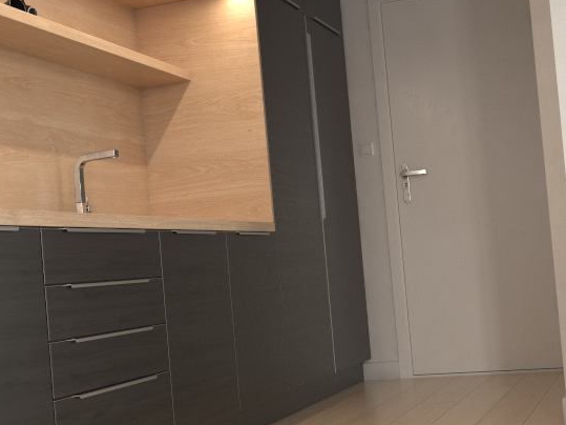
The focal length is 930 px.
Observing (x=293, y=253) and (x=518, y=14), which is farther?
(x=518, y=14)

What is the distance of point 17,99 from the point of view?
3474 mm

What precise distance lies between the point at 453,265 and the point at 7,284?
3015 millimetres

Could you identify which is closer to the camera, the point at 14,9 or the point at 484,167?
the point at 14,9

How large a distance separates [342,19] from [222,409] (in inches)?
103

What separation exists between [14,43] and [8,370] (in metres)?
1.44

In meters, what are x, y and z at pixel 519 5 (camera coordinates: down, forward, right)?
(-1.09, 4.86, 1.24)

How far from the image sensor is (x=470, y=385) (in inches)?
177

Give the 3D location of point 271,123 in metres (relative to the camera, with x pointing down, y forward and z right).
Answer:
(-0.39, 4.12, -0.05)

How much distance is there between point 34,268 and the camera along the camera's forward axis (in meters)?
2.51

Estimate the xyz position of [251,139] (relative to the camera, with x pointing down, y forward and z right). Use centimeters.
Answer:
(-32, 408, -13)

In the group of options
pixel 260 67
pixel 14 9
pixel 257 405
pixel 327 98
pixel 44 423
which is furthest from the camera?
pixel 327 98

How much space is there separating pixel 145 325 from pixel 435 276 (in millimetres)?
2367

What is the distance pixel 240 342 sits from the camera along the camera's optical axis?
361 centimetres

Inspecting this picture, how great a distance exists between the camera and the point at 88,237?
275 centimetres

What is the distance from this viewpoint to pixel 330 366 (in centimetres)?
449

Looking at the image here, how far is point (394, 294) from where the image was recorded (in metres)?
5.06

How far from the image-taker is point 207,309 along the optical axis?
3.38 m

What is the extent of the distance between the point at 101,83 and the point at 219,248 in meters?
0.98

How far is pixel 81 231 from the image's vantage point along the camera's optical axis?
272cm

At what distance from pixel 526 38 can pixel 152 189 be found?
2113mm

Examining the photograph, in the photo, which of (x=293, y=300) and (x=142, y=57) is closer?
(x=142, y=57)

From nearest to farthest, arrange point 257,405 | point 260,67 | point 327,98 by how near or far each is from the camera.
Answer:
point 257,405 → point 260,67 → point 327,98
